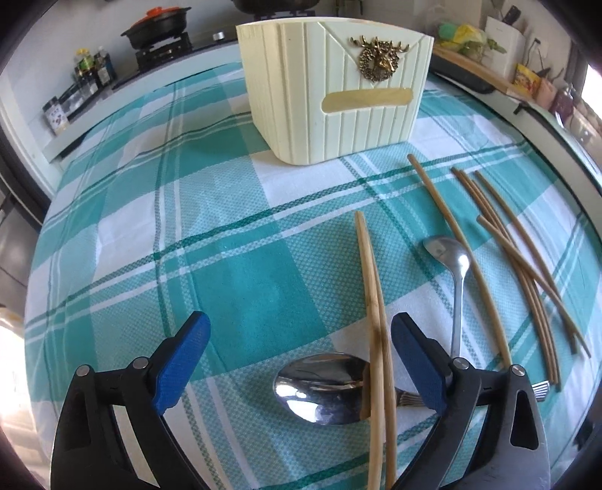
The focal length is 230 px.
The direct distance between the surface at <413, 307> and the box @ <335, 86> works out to 15.9 centimeters.
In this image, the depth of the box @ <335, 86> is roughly 13.7 centimeters.
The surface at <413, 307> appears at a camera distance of 12.8 centimeters.
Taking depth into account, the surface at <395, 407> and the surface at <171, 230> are 19.5 centimeters apart.
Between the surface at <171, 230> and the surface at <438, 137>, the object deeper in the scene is the surface at <438, 137>.
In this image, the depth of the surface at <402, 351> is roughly 9.5 centimeters.
